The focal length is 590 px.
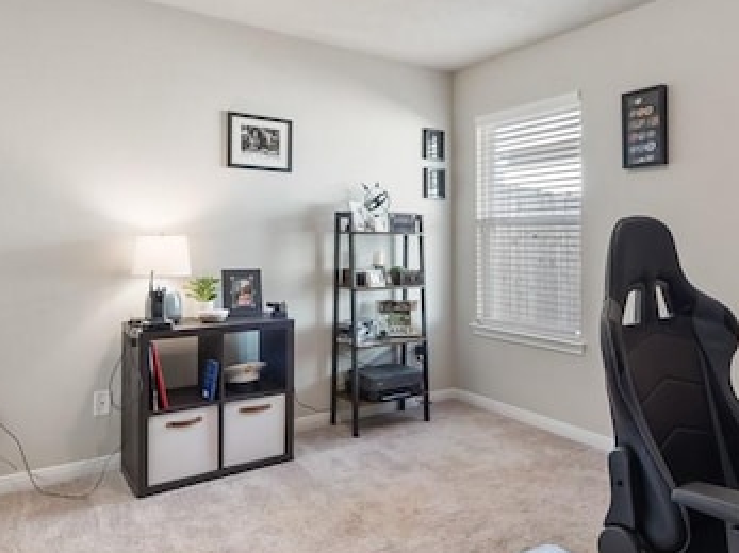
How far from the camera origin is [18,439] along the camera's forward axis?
9.61 feet

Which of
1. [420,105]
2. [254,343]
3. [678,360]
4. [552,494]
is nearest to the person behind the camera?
[678,360]

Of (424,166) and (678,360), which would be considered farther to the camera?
(424,166)

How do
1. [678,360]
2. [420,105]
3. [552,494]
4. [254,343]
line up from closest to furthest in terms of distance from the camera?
[678,360], [552,494], [254,343], [420,105]

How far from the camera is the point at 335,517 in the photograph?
101 inches

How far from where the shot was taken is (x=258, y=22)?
347cm

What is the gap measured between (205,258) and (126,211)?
1.59 ft

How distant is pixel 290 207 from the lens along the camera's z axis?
3718mm

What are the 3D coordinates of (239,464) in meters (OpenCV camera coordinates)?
(-0.66, 0.97, 3.10)

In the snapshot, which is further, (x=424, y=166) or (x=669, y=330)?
(x=424, y=166)

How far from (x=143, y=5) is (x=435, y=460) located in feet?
9.49

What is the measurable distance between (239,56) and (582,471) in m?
2.99

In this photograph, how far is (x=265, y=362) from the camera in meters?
3.35

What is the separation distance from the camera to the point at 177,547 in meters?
2.35

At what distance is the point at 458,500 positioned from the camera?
270 cm

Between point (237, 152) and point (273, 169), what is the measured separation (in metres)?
0.24

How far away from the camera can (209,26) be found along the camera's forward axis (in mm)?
3410

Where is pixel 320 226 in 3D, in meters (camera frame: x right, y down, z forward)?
(-0.31, -0.32, 3.84)

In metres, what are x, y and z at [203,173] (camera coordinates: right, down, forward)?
(-0.93, -0.58, 3.42)

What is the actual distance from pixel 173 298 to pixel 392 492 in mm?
1455

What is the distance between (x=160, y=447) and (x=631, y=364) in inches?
89.1

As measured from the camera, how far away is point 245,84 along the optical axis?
3.54 m

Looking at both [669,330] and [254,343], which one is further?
[254,343]
